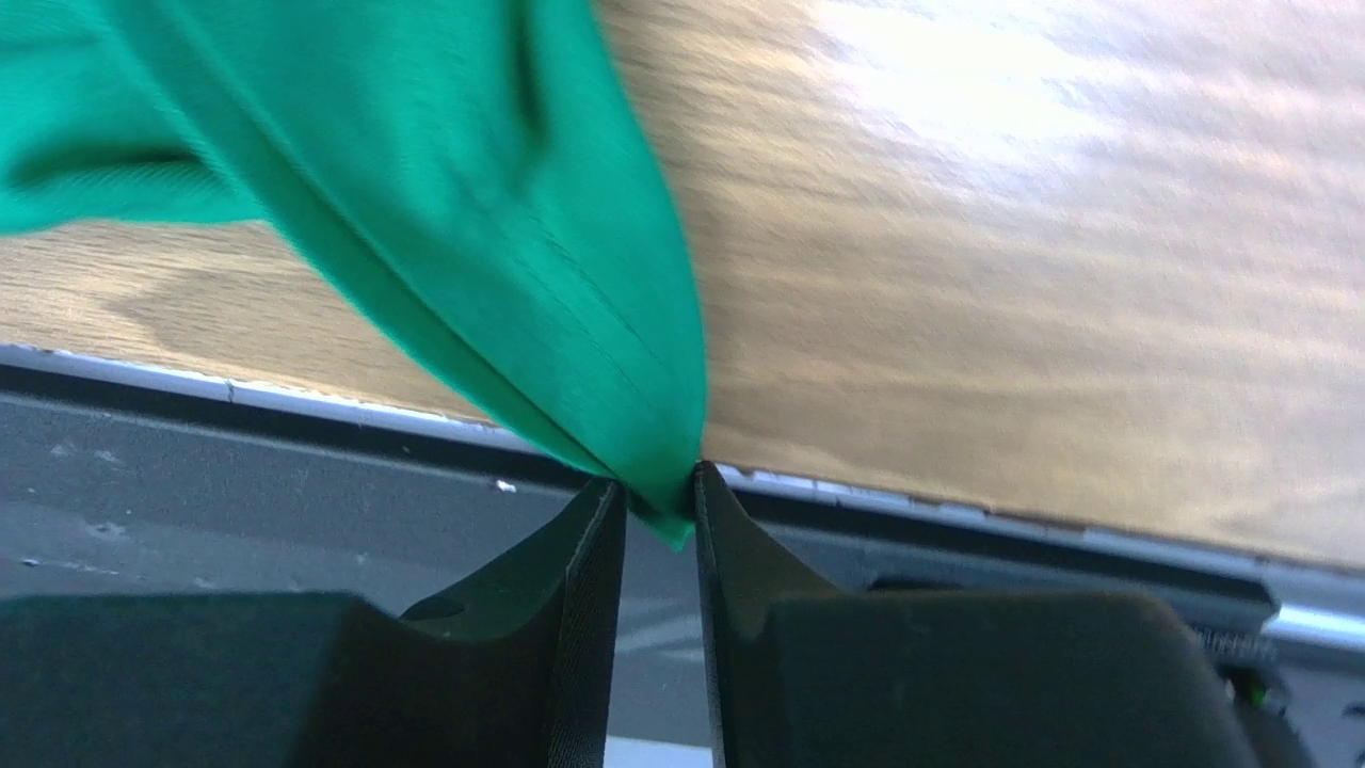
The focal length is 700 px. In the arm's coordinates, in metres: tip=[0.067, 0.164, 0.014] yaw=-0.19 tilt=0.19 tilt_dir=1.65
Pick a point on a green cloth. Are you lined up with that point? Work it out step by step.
Green cloth: at (482, 191)
Spot straight below the gripper: (661, 474)
Gap right in the picture ≈ -0.028 m
Gap up in the picture ≈ 0.064 m
Picture right, in the arm's axes = (cos(yaw), sin(yaw)) = (cos(-0.19), sin(-0.19)) = (0.982, -0.189)
Picture up, in the arm's axes = (-sin(yaw), cos(yaw)) = (0.189, 0.982)
Move = gap right * picture right + gap up * picture up = -0.028 * (0.982, -0.189) + 0.064 * (0.189, 0.982) = (-0.015, 0.068) m
Target = tip + move = (0.067, 0.164) + (-0.015, 0.068) = (0.052, 0.232) m
Length of the move = sqrt((-0.015)^2 + 0.068^2) = 0.070 m
Lined up (within 0.02 m)? 0.070 >= 0.02, so no
